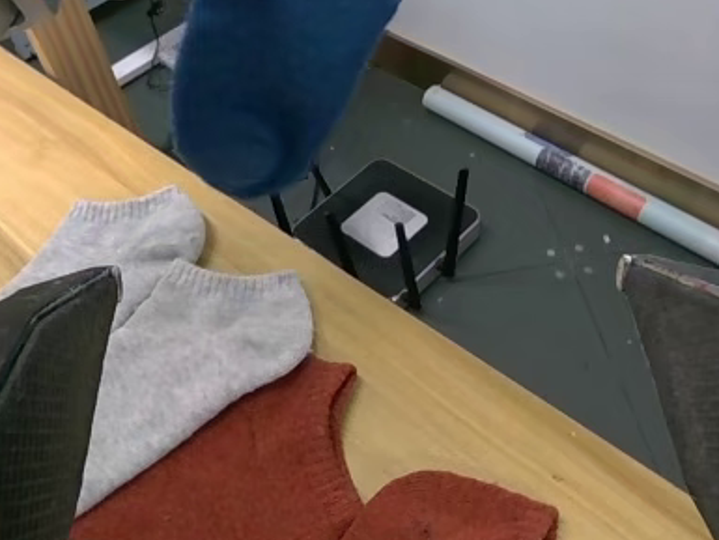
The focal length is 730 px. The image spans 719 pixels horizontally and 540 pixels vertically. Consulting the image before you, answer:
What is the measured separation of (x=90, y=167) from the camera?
465 millimetres

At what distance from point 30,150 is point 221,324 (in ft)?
0.732

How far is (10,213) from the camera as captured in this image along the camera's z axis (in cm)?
44.5

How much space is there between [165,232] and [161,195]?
31 mm

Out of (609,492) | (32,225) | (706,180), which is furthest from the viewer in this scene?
(706,180)

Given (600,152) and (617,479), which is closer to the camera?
(617,479)

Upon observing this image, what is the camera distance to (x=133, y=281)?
38.6 cm

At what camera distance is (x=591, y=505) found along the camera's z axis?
304mm

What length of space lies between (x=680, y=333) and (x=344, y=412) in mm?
258

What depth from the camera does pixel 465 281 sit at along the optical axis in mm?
1145

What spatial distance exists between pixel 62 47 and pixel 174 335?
0.290 metres

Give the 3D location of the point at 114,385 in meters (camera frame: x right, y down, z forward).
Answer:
(-0.118, 0.056, 0.349)

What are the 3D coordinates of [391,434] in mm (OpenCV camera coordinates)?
(13, 72, 331)

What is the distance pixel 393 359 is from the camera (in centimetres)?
35.3

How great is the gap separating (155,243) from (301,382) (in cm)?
12.1

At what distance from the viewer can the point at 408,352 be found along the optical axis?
0.355 m

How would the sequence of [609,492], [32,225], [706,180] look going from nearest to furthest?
1. [609,492]
2. [32,225]
3. [706,180]

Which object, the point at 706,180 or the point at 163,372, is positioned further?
the point at 706,180

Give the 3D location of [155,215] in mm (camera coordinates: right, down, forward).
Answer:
(-119, -31, 417)

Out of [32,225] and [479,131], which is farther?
[479,131]

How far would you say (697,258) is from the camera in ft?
3.669

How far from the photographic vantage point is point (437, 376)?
346 mm

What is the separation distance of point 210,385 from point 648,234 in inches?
38.16
